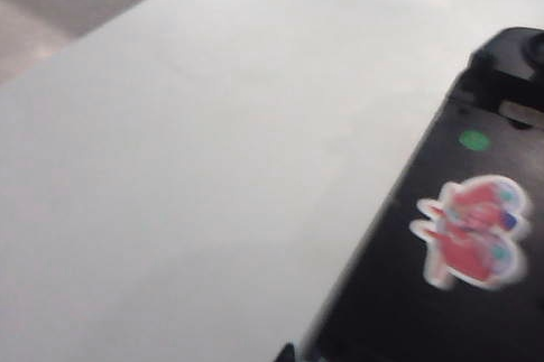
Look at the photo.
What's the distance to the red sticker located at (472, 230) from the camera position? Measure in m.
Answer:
0.160
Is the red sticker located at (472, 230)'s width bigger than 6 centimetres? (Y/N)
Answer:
N
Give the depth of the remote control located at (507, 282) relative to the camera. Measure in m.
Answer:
0.149
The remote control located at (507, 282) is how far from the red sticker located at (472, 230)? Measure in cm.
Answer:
1.9
